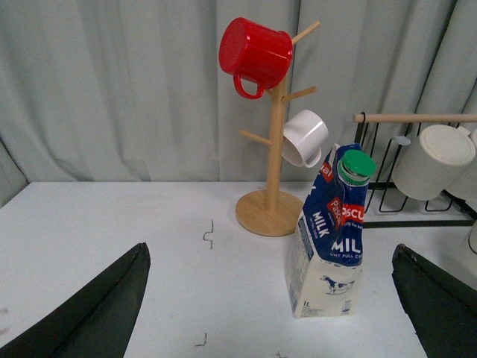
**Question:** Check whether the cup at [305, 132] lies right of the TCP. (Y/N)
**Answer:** Y

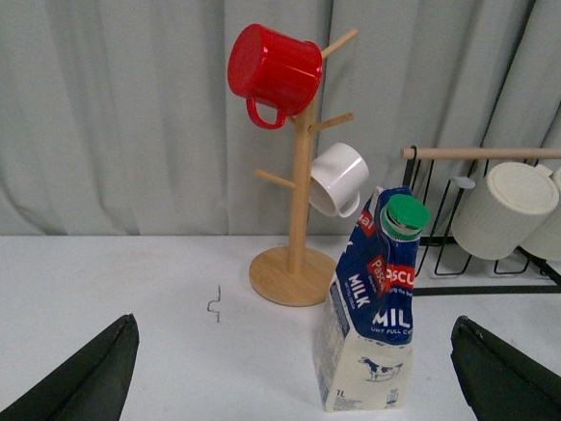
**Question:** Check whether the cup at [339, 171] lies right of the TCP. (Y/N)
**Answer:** Y

